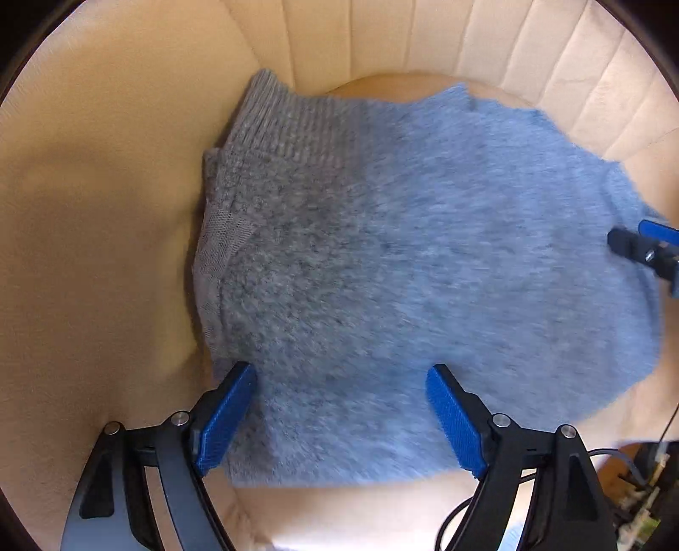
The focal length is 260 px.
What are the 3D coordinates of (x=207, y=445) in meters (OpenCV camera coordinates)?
(-0.040, 0.047, 0.063)

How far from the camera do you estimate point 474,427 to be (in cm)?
7.0

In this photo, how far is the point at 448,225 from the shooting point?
138 millimetres

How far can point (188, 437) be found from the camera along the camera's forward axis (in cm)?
6.4

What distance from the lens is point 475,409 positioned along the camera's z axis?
8.0 centimetres

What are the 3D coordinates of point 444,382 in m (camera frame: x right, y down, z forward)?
(0.045, 0.038, 0.100)

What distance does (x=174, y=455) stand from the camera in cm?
5.2

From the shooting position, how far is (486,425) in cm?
6.9

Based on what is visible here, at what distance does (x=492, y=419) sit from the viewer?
7.1cm

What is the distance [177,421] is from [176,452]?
0.016 meters

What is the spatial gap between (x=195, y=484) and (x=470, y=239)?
6.52 inches

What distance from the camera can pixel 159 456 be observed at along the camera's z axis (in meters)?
0.050

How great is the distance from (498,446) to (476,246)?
11.2cm

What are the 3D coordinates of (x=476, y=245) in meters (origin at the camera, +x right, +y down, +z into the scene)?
(0.081, -0.028, 0.137)

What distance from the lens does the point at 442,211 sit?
0.456 feet
